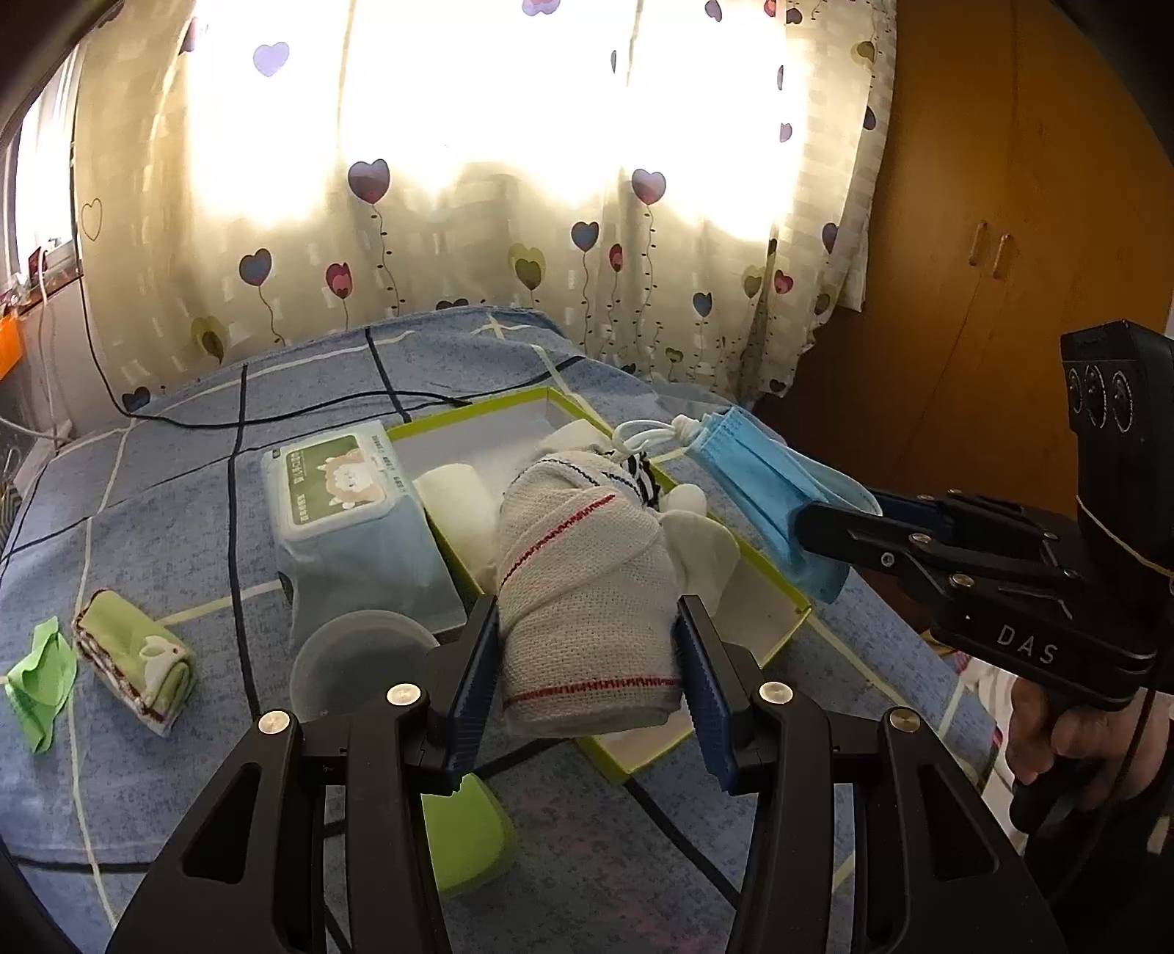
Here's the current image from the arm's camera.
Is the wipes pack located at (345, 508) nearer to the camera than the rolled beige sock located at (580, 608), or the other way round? The rolled beige sock
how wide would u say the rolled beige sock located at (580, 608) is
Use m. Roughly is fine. 0.05 m
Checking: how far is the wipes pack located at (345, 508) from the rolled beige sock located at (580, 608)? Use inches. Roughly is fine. 6 in
